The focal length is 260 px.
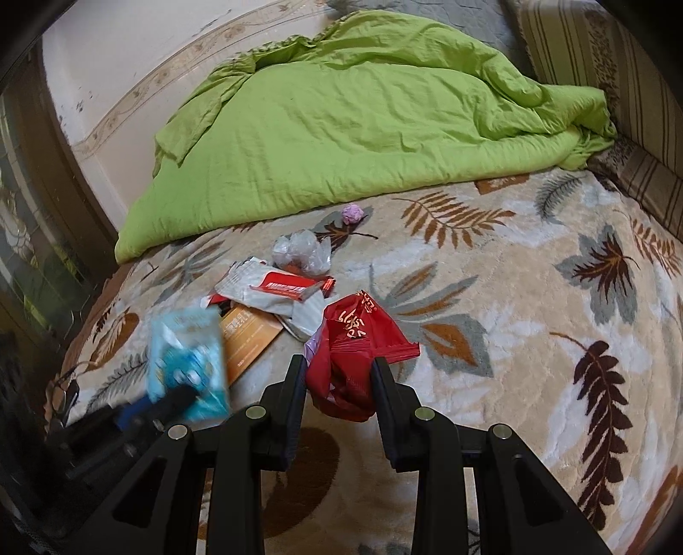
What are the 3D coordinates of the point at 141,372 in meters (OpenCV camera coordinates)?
(-0.255, 0.101, 0.260)

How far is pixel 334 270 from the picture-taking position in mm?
299

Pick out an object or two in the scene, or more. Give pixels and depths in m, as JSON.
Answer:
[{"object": "crumpled red plastic bag", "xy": [354, 342], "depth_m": 0.133}, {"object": "rumpled green duvet", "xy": [342, 120], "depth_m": 0.417}]

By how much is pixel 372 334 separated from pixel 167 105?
1.013 m

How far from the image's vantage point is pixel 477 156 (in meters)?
0.349

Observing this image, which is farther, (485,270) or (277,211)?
(277,211)

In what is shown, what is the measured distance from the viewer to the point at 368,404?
4.41 inches

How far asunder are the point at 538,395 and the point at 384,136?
450 millimetres

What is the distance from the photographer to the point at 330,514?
0.403 feet

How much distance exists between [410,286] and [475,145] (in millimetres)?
327

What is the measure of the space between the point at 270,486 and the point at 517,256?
31.0cm

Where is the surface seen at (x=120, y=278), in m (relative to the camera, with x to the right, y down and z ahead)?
(-0.564, -0.044, 0.511)

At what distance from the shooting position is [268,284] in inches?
9.46

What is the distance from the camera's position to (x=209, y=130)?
0.441 metres

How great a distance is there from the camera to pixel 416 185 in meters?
0.381

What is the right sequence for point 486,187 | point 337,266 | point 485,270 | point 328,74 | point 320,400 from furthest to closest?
point 328,74 > point 486,187 > point 337,266 > point 485,270 > point 320,400

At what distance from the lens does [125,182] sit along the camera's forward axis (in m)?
0.761

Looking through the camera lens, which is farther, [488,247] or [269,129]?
[269,129]
